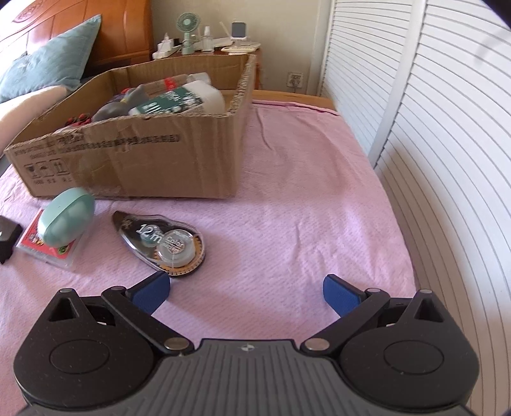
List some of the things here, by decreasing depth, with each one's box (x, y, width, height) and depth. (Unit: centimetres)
- clear plastic bottle: [202, 26, 12, 26]; 83.0 cm
- green fan: [176, 12, 25, 43]; 73.7 cm
- gray toy: [92, 85, 57, 37]; 21.6 cm
- green and white container: [129, 80, 96, 35]; 19.6 cm
- cardboard box: [5, 55, 251, 143]; 15.7 cm
- mint green oval object: [37, 188, 58, 60]; 14.2 cm
- black plastic object: [14, 273, 464, 143]; 4.5 cm

